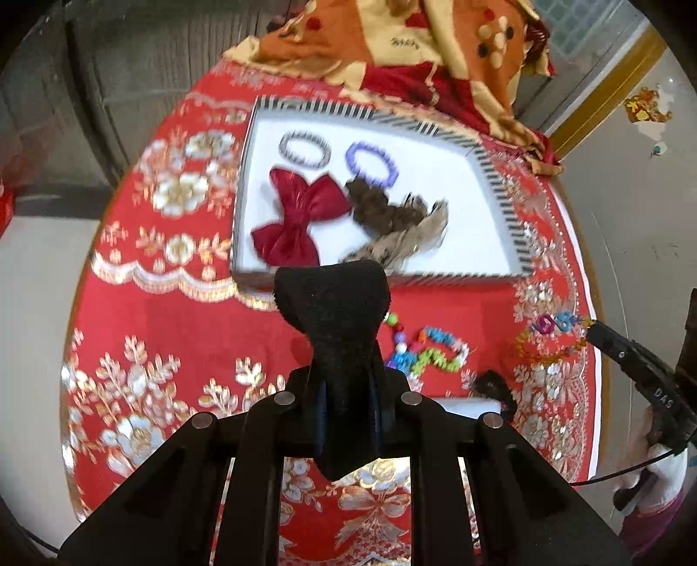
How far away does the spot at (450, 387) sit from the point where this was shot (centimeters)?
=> approximately 23 centimeters
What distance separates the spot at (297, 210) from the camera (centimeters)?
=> approximately 22 centimeters
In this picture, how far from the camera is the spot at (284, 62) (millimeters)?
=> approximately 337 millimeters
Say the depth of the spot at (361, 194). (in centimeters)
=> approximately 24 centimeters
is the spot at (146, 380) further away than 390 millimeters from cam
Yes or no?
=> no
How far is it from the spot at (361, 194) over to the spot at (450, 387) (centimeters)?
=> approximately 20 centimeters
